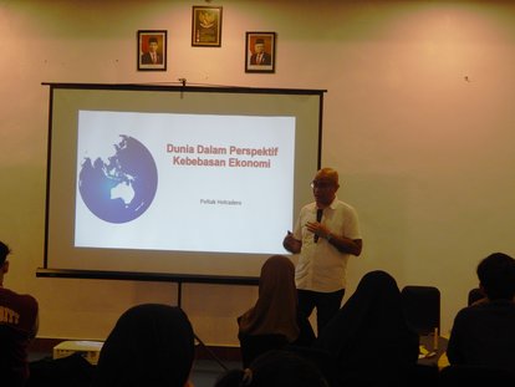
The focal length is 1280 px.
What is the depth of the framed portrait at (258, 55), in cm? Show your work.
Edges: (260, 31), (260, 73)
True span ≈ 35.5 cm
Span in pixels = 73 - 31 = 42 px
Depth = focal length · true span / span in pixels = 1280 · 35.5 / 42 = 1081.9 cm
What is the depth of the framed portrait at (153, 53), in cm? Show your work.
Edges: (151, 30), (151, 71)
True span ≈ 35.4 cm
Span in pixels = 71 - 30 = 41 px
Depth = focal length · true span / span in pixels = 1280 · 35.4 / 41 = 1105.2 cm
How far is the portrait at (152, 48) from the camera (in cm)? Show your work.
Edges: (152, 30), (152, 71)
True span ≈ 35.3 cm
Span in pixels = 71 - 30 = 41 px
Depth = focal length · true span / span in pixels = 1280 · 35.3 / 41 = 1102.0 cm
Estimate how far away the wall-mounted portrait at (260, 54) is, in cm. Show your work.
Edges: (260, 31), (260, 73)
True span ≈ 35.5 cm
Span in pixels = 73 - 31 = 42 px
Depth = focal length · true span / span in pixels = 1280 · 35.5 / 42 = 1081.9 cm
